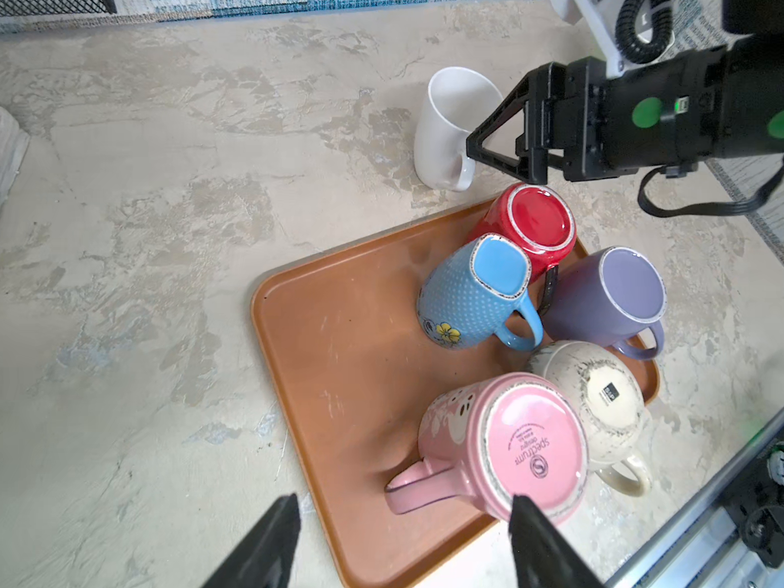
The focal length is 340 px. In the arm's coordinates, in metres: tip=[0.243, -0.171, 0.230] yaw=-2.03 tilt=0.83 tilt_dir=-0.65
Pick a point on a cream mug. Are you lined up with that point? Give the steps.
Cream mug: at (595, 400)
Spot straight below the gripper: (349, 440)
Error right in the picture: about 0.182 m
Error up in the picture: about 0.027 m
Picture right, in the arm's axes = (cos(yaw), sin(yaw)) = (cos(-2.03), sin(-2.03)) = (-0.443, -0.896)
Picture up, in the arm's axes = (-sin(yaw), cos(yaw)) = (0.896, -0.443)
Move = error right * picture right + error up * picture up = 0.182 * (-0.443, -0.896) + 0.027 * (0.896, -0.443) = (-0.056, -0.175) m
Target = tip + move = (0.243, -0.171) + (-0.056, -0.175) = (0.187, -0.346) m
Distance to move = sqrt((-0.056)^2 + (-0.175)^2) = 0.184 m
Lined up (within 0.02 m)? 0.184 >= 0.02, so no
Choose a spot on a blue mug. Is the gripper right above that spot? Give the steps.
Blue mug: at (475, 300)
Spot straight below the gripper: (349, 440)
Error right in the picture: about 0.089 m
Error up in the picture: about 0.098 m
Picture right, in the arm's axes = (cos(yaw), sin(yaw)) = (cos(-2.03), sin(-2.03)) = (-0.443, -0.896)
Picture up, in the arm's axes = (-sin(yaw), cos(yaw)) = (0.896, -0.443)
Move = error right * picture right + error up * picture up = 0.089 * (-0.443, -0.896) + 0.098 * (0.896, -0.443) = (0.048, -0.123) m
Target = tip + move = (0.243, -0.171) + (0.048, -0.123) = (0.291, -0.294) m
Distance to move = sqrt(0.048^2 + (-0.123)^2) = 0.132 m
Lined up (within 0.02 m)? 0.132 >= 0.02, so no
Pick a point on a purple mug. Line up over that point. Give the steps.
Purple mug: at (612, 295)
Spot straight below the gripper: (349, 440)
Error right in the picture: about 0.225 m
Error up in the picture: about 0.112 m
Picture right, in the arm's axes = (cos(yaw), sin(yaw)) = (cos(-2.03), sin(-2.03)) = (-0.443, -0.896)
Picture up, in the arm's axes = (-sin(yaw), cos(yaw)) = (0.896, -0.443)
Move = error right * picture right + error up * picture up = 0.225 * (-0.443, -0.896) + 0.112 * (0.896, -0.443) = (0.001, -0.251) m
Target = tip + move = (0.243, -0.171) + (0.001, -0.251) = (0.244, -0.422) m
Distance to move = sqrt(0.001^2 + (-0.251)^2) = 0.251 m
Already lined up (within 0.02 m)? 0.251 >= 0.02, so no
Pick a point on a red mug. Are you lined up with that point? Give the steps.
Red mug: at (532, 220)
Spot straight below the gripper: (349, 440)
Error right in the picture: about 0.158 m
Error up in the picture: about 0.180 m
Picture right, in the arm's axes = (cos(yaw), sin(yaw)) = (cos(-2.03), sin(-2.03)) = (-0.443, -0.896)
Picture up, in the arm's axes = (-sin(yaw), cos(yaw)) = (0.896, -0.443)
Move = error right * picture right + error up * picture up = 0.158 * (-0.443, -0.896) + 0.180 * (0.896, -0.443) = (0.091, -0.221) m
Target = tip + move = (0.243, -0.171) + (0.091, -0.221) = (0.334, -0.392) m
Distance to move = sqrt(0.091^2 + (-0.221)^2) = 0.239 m
Lined up (within 0.02 m)? 0.239 >= 0.02, so no
